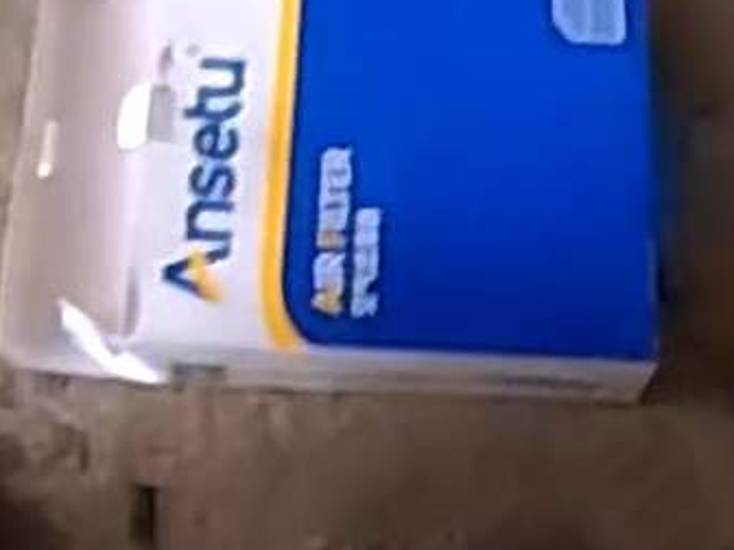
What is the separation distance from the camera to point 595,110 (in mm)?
787

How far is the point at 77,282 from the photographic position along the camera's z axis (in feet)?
2.525

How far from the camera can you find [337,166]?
0.771m

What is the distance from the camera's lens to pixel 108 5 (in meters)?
0.820

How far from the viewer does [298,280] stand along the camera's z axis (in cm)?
75.1

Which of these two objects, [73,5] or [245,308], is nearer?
[245,308]

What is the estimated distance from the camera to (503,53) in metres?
0.803

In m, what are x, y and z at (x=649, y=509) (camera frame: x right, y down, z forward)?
(0.128, 0.106, 0.765)

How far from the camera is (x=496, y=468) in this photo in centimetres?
78.4

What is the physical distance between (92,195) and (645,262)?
258 mm

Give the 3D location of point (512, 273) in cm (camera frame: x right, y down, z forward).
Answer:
(6.6, -0.1, 75.7)

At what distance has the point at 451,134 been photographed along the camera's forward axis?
2.571ft

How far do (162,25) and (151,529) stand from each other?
0.783 feet

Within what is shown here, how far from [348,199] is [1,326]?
173mm

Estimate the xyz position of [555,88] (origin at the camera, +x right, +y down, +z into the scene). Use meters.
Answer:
(0.090, -0.089, 0.792)

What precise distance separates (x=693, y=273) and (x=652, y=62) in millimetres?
104

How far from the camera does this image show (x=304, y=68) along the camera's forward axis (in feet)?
2.612

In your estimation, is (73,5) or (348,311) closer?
(348,311)

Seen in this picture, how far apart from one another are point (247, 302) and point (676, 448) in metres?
0.210

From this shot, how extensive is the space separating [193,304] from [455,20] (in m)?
0.197
